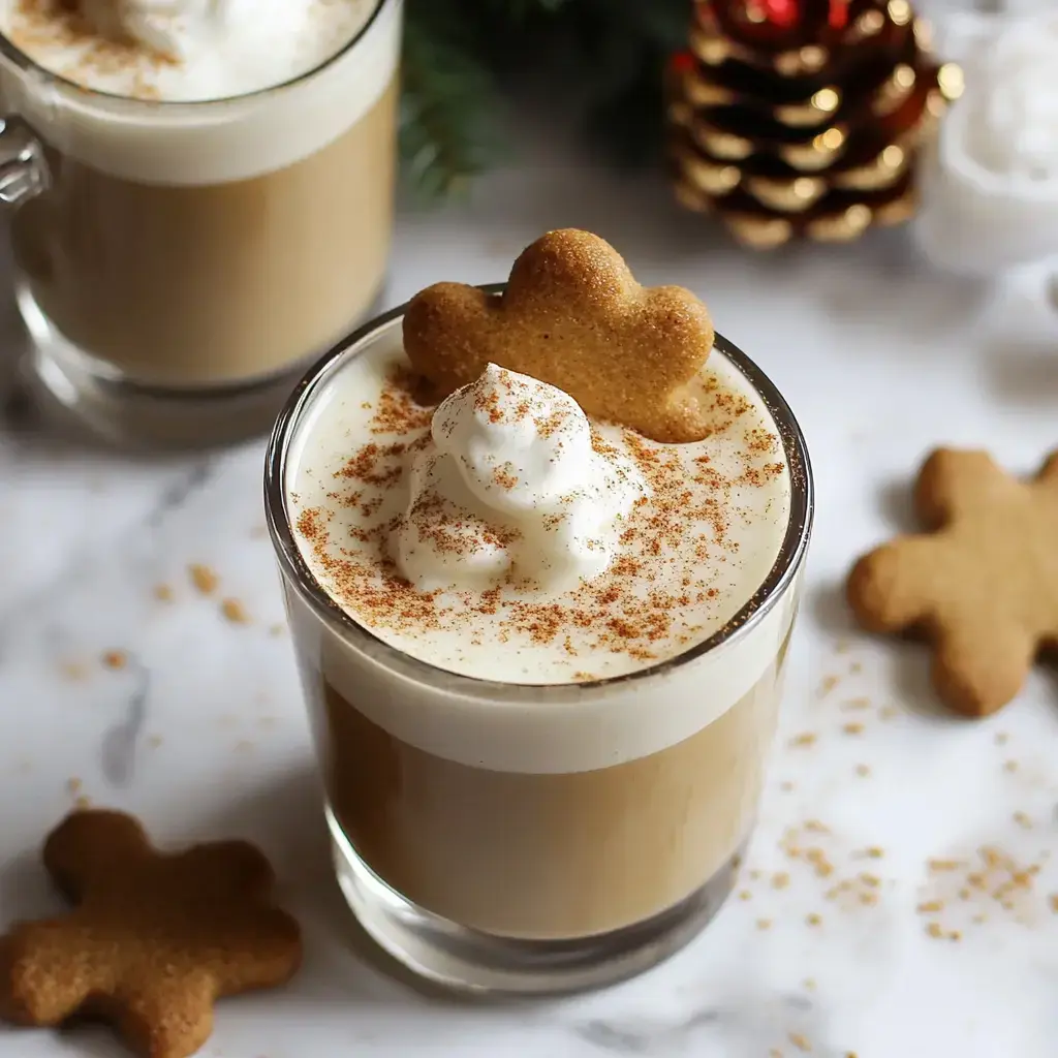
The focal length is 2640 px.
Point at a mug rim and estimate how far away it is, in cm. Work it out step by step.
Pixel: (514, 689)
Edges: (268, 520), (805, 545)
Size in pixels = √((805 - 268)² + (545 - 520)²) = 538 px
Physical size ≈ 8.5 cm
Depth = focal length · physical size / size in pixels = 2640 · 8.5 / 538 = 41.7 cm
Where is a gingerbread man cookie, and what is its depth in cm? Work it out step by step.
Pixel: (573, 336)
Edges: (410, 302), (705, 361)
Size in pixels = √((705 - 410)² + (361 - 302)²) = 301 px
Physical size ≈ 4.9 cm
Depth = focal length · physical size / size in pixels = 2640 · 4.9 / 301 = 43.0 cm
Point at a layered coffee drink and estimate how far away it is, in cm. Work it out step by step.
Pixel: (533, 654)
Edges: (507, 368), (565, 982)
Size in pixels = √((565 - 507)² + (982 - 368)²) = 617 px
Physical size ≈ 9.8 cm
Depth = focal length · physical size / size in pixels = 2640 · 9.8 / 617 = 41.9 cm
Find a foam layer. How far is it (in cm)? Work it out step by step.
Pixel: (511, 621)
Edges: (312, 570), (790, 617)
Size in pixels = √((790 - 312)² + (617 - 570)²) = 480 px
Physical size ≈ 7.5 cm
Depth = focal length · physical size / size in pixels = 2640 · 7.5 / 480 = 41.2 cm
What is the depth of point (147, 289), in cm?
53.6
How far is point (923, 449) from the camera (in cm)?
56.5
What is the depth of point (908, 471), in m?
0.561
